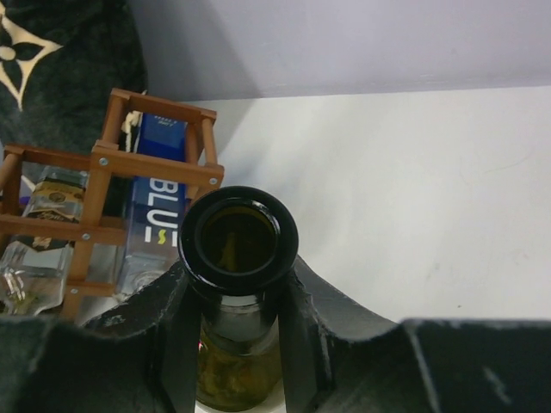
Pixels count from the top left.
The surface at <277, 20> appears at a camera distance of 0.619 m.
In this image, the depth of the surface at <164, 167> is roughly 0.345 m.
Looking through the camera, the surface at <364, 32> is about 0.575 m away.
